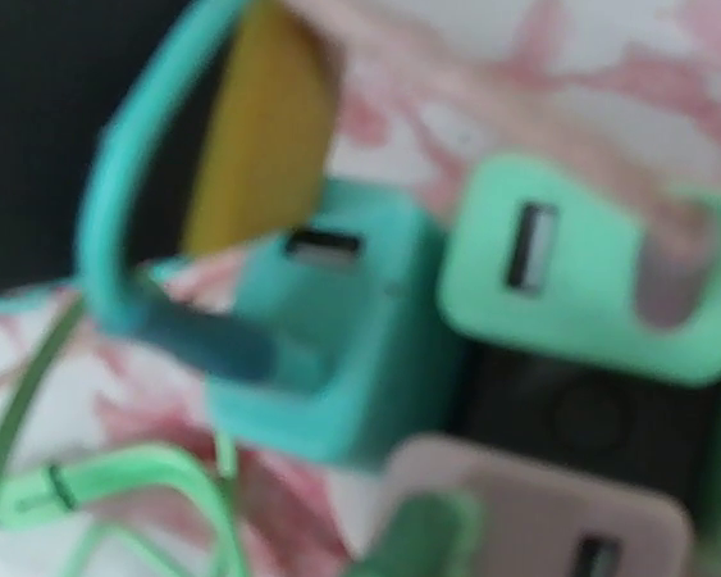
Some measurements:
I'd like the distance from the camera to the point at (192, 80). It's about 3.2 in away.
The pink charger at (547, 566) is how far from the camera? It's about 3.7 in away.
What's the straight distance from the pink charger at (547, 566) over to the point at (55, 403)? Roughly 6.3 in.
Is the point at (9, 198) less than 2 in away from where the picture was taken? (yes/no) no
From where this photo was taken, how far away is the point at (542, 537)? 3.8 in from the camera.
